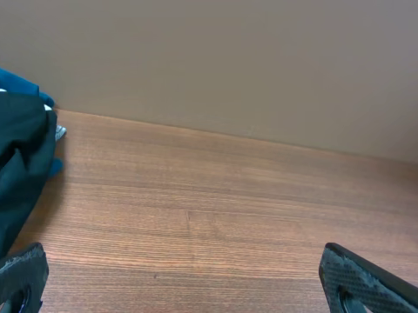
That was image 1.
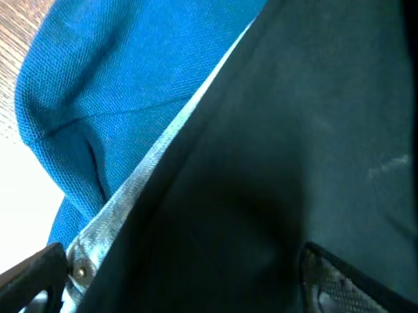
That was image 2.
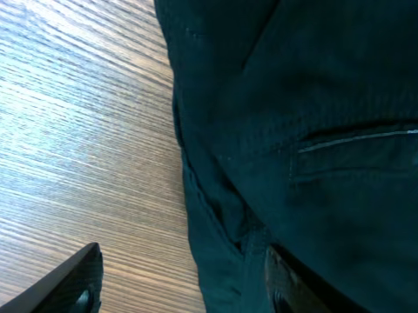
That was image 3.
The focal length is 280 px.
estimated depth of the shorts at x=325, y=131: 13 cm.
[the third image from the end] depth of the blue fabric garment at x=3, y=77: 44 cm.
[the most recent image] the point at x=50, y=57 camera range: 11 cm.
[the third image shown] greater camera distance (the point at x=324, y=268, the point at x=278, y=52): The point at x=324, y=268.
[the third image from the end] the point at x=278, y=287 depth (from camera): 32 cm.
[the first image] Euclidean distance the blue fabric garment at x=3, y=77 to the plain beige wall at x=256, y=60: 46 cm.
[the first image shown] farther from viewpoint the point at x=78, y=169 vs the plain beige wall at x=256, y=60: The plain beige wall at x=256, y=60.
